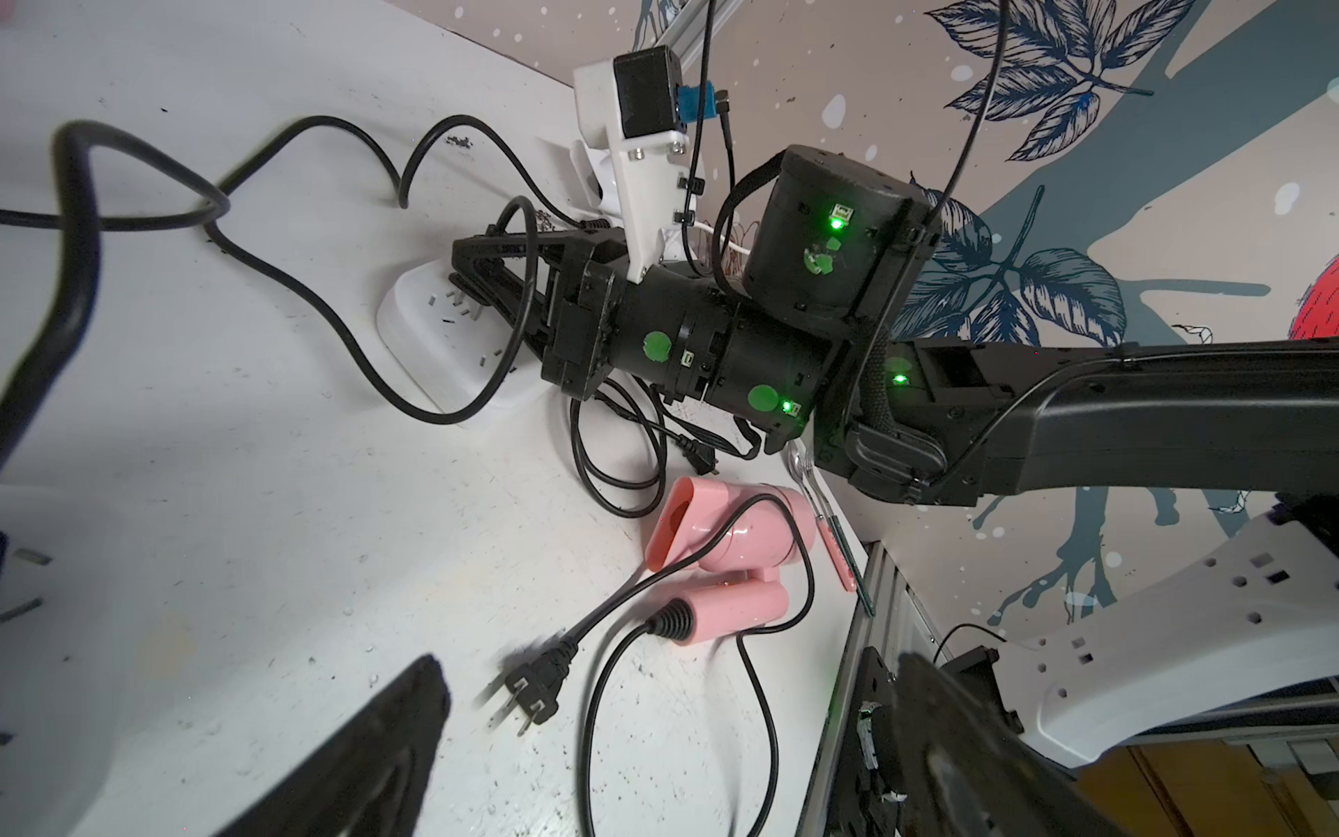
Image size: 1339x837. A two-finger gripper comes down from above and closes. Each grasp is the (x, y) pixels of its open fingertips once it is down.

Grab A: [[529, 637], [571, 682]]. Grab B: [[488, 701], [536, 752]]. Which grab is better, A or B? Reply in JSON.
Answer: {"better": "A", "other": "slips"}

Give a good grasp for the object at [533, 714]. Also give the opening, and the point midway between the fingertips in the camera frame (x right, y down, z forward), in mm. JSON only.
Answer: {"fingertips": [[524, 633], [575, 688]], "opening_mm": 40, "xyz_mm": [-63, 127, 253]}

